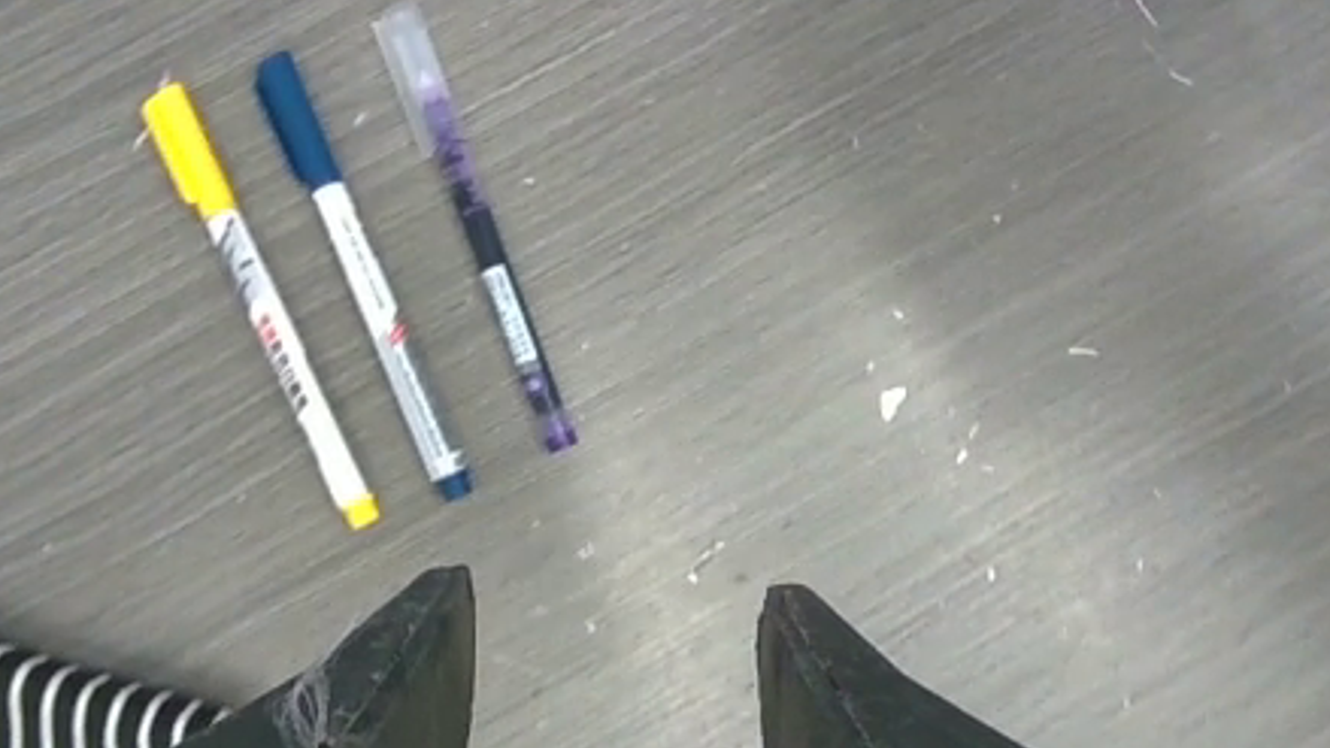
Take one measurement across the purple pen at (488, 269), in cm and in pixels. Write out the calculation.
Actual size ~ 14.1 cm
Opposite edges: (392, 6), (555, 450)
Apparent size = sqrt((555 - 392)**2 + (450 - 6)**2) = 473 px
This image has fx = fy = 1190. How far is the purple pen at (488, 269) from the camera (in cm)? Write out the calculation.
Depth = focal length * actual size / apparent size = 1190 * 14.1 / 473 = 35.5 cm
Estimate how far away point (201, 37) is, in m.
0.353
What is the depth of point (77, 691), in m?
0.331
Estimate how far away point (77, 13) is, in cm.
35.0
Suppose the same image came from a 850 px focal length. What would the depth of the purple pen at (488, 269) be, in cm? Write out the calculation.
Depth = focal length * actual size / apparent size = 850 * 14.1 / 473 = 25.3 cm
